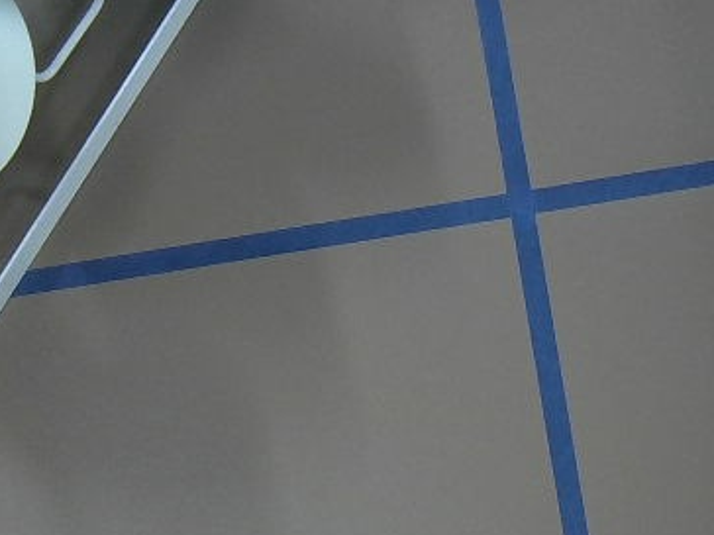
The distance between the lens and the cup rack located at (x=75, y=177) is 0.38 m.
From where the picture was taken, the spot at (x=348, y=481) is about 0.36 m away.
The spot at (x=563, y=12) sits 0.37 m from the camera.
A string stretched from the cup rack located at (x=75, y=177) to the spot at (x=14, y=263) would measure 0.04 m.
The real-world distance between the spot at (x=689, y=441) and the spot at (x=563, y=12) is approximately 0.18 m.
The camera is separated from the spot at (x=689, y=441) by 0.35 m.
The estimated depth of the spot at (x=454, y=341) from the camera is 0.37 m.
